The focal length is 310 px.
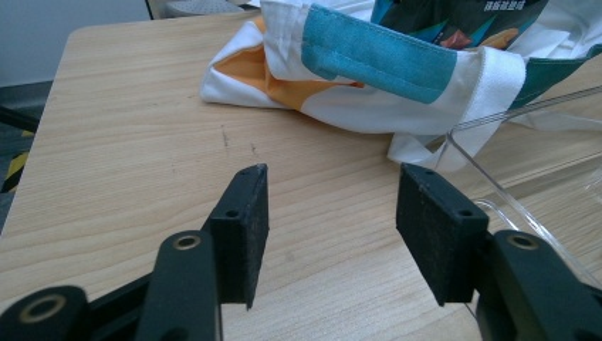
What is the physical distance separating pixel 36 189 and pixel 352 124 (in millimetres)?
239

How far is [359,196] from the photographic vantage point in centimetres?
22.5

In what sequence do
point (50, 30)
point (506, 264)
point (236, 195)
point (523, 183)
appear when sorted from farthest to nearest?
point (50, 30) > point (523, 183) > point (236, 195) > point (506, 264)

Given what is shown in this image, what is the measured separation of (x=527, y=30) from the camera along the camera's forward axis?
0.28 m

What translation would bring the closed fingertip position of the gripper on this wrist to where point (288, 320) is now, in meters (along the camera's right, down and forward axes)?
(-0.016, 0.073, 0.052)

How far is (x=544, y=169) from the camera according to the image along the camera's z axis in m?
0.25

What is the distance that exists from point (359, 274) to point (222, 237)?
5.19 inches

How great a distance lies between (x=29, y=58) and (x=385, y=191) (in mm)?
1562

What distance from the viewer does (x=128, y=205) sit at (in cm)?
21.4

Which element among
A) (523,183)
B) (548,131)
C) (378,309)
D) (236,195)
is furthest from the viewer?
(548,131)

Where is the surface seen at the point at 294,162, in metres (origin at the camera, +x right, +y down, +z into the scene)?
(-0.005, -0.006, 0.247)

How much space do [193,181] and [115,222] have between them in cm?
5.7

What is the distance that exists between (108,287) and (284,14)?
20.9 cm

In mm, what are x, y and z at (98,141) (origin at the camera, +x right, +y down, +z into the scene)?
(-171, -25, 258)

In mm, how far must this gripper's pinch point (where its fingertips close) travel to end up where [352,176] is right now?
129

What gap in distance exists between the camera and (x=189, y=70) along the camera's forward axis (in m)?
0.34

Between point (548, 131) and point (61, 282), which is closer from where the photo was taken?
point (61, 282)

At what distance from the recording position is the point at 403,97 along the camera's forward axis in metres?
0.19

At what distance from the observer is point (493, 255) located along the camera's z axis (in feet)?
0.22

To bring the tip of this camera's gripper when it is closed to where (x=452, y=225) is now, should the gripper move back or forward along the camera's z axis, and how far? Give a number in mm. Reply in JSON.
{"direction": "back", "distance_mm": 41}

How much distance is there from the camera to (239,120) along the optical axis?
0.922 ft

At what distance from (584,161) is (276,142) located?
0.858 feet

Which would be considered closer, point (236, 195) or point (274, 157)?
point (236, 195)

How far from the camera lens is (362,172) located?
0.24 meters

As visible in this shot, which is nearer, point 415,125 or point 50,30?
point 415,125

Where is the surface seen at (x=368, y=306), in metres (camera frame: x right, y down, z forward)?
(0.037, 0.076, 0.172)

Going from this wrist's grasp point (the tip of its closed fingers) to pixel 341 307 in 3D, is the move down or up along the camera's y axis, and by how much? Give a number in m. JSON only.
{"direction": "down", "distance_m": 0.068}
